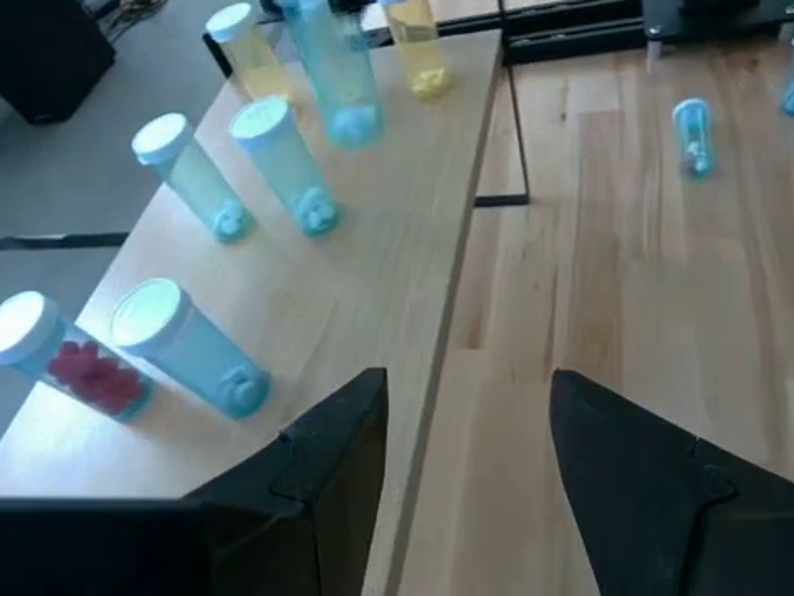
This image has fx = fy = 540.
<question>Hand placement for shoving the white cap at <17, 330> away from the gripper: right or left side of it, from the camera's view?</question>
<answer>right</answer>
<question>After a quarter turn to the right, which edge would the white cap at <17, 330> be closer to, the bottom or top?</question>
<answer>top</answer>
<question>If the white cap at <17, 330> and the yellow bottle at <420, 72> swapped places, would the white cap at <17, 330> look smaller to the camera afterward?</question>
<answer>yes</answer>
